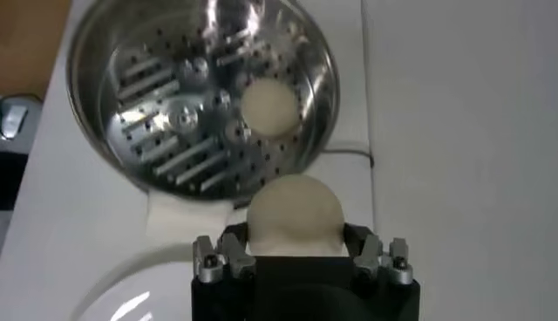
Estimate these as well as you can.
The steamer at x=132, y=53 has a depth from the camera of 0.375 metres.
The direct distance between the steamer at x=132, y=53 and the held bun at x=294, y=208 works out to 0.313 metres.
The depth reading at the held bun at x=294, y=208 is 0.225 metres.
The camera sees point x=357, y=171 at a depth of 0.571 metres.
